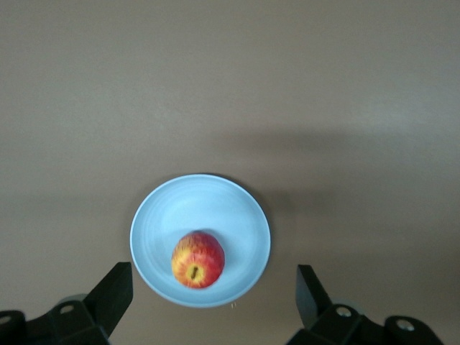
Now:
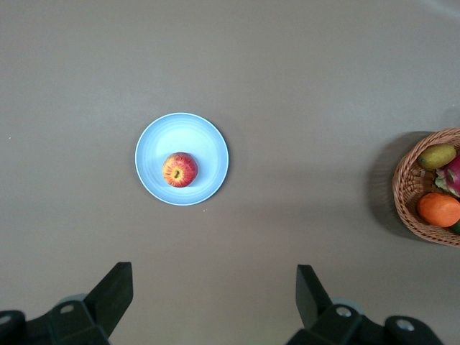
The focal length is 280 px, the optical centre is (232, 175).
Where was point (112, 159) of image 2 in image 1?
[97, 238]
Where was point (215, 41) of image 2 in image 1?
[249, 60]
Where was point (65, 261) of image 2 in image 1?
out of view
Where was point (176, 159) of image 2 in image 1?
[193, 252]
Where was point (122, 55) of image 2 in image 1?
[106, 85]
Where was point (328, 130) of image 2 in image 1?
[416, 191]
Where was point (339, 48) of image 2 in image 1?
[441, 68]
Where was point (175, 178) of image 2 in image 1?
[192, 278]
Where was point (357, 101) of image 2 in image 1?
out of view
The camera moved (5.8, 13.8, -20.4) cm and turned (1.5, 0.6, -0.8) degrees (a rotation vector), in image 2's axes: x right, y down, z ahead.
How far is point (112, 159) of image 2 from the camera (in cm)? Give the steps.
Same point in image 1: (97, 238)
Lens distortion: small
Without the rotation = (97, 238) rotated by (-1.5, -0.6, 0.8) degrees = (92, 244)
Shift in y = 244 − 159 = 85 px
Pixels from centre = 244 − 175 = 69 px
Depth = (focal length × move down − pixels from centre × move ahead) / shift = (280 × 13.8 − 69 × (-20.4)) / 85 = (3864 − (-1407.6)) / 85 = 5271.6 / 85 = 62.0 cm
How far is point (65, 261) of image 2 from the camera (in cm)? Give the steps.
Same point in image 1: out of view, so can't triangulate
Depth by eye ≈ 65.0 cm
